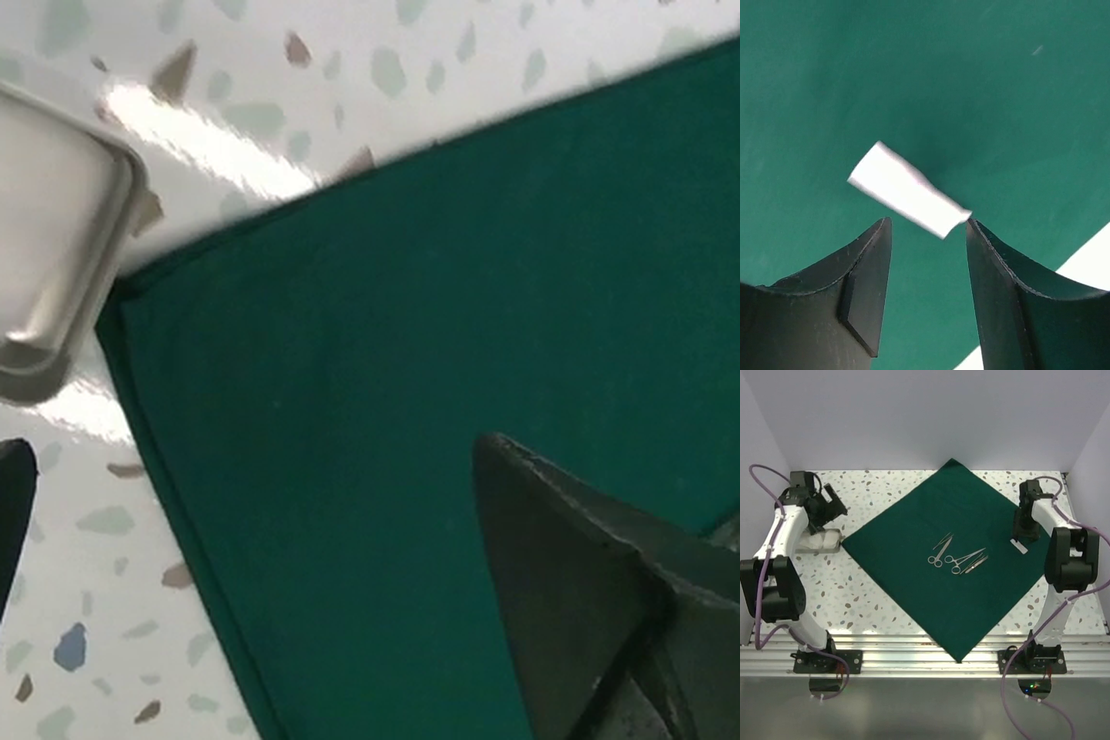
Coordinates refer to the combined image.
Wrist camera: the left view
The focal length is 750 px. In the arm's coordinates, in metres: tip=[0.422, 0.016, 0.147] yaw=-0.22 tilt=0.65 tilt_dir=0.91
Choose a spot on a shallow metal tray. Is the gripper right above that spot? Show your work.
Shallow metal tray: pixel (52, 360)
Where the gripper would land: (156, 306)
Gap right in the image ≈ -0.036 m
Gap up in the image ≈ -0.014 m
Image right, in the arm's axes = (cos(yaw), sin(yaw)) = (cos(-0.22), sin(-0.22)) = (0.976, -0.218)
Image up, in the arm's axes = (-sin(yaw), cos(yaw)) = (0.218, 0.976)
Move = gap right × image right + gap up × image up = -0.036 × (0.976, -0.218) + (-0.014) × (0.218, 0.976) = (-0.038, -0.006) m
Target = tip + move = (0.422, 0.016) + (-0.038, -0.006) = (0.384, 0.010) m
Length of the move = √((-0.038)² + (-0.006)²) = 0.038 m
Lined up (within 0.02 m)? 0.038 ≥ 0.02, so no
